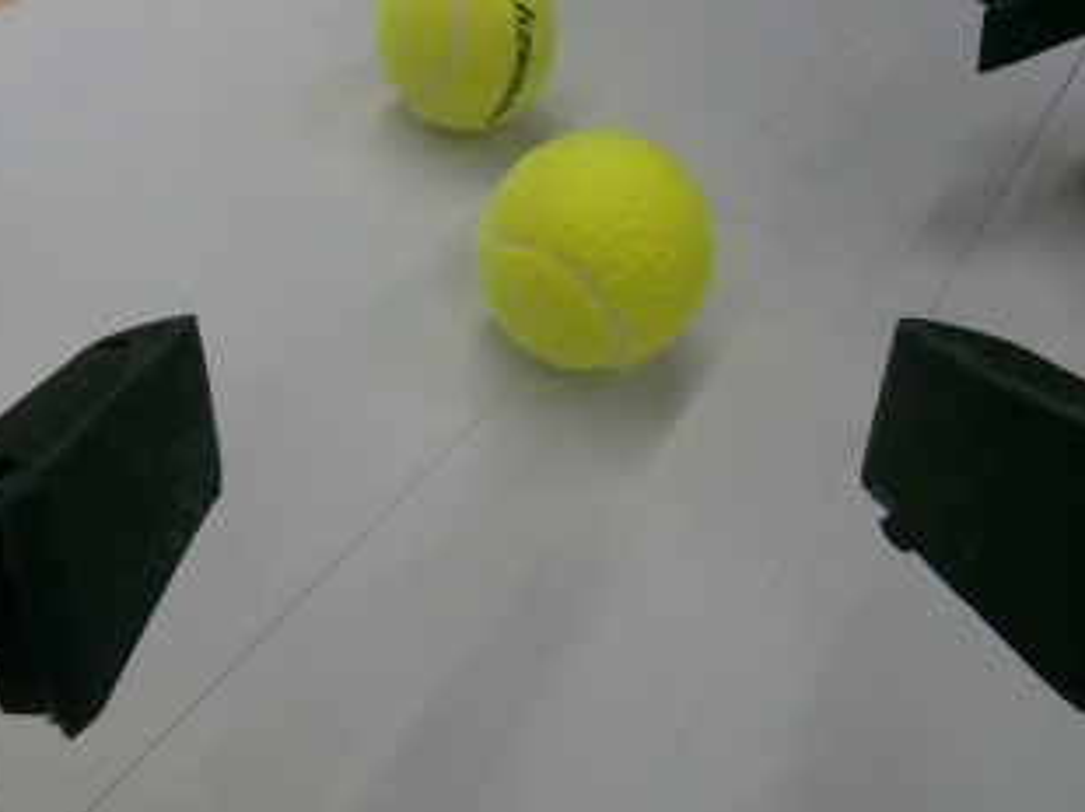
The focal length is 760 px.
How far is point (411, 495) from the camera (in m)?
0.204
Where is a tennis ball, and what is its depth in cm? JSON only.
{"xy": [463, 47], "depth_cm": 26.1}
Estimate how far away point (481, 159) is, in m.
0.296
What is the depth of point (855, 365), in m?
0.246
